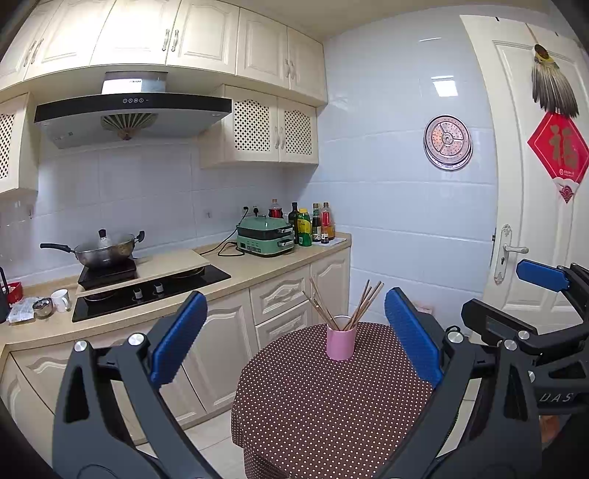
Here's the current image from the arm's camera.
Pixel (398, 108) lies at roughly 110.8 centimetres from the camera.
Of pixel (340, 350) and pixel (201, 339), the one in front from the camera's view is pixel (340, 350).
The estimated distance from pixel (249, 119) to pixel (238, 59) is 36.8 centimetres.
The range from the camera to pixel (382, 204) is 132.1 centimetres.
The camera sees pixel (238, 59) at a depth of 92.2 centimetres.
The picture puts pixel (237, 140) at a depth of 113.7 centimetres.
The 3D distance between pixel (398, 108) and pixel (382, 204) comes to 60.5 centimetres.
In camera coordinates, pixel (249, 119) has a depth of 117.0 centimetres.
